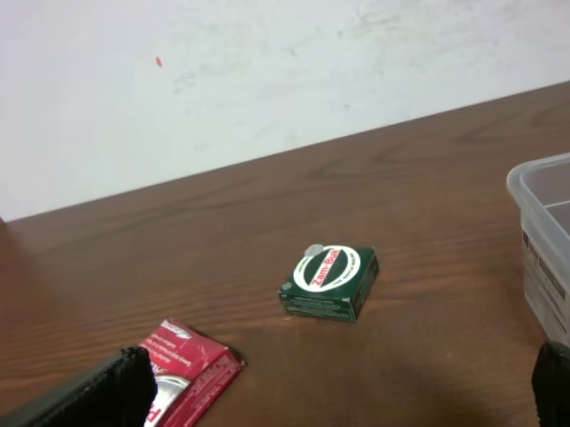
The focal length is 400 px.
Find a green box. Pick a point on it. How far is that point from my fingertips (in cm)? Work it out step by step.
Where the fingertips would meet: pixel (329, 364), depth ≈ 9.5 cm
Green box: pixel (330, 283), depth ≈ 31.4 cm
Ahead = object depth - fingertip depth = 31.4 - 9.5 = 21.9 cm
Right of the fingertips ≈ -0.1 cm
Down from the fingertips ≈ 1.3 cm
Distance = sqrt(ahead^2 + right^2 + down^2) = sqrt(21.9^2 + (-0.1)^2 + 1.3^2) = 21.9 cm
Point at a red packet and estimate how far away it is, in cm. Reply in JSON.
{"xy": [183, 378], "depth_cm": 26.1}
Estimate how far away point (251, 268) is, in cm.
40.0
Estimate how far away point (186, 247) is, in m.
0.460
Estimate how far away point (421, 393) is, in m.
0.252
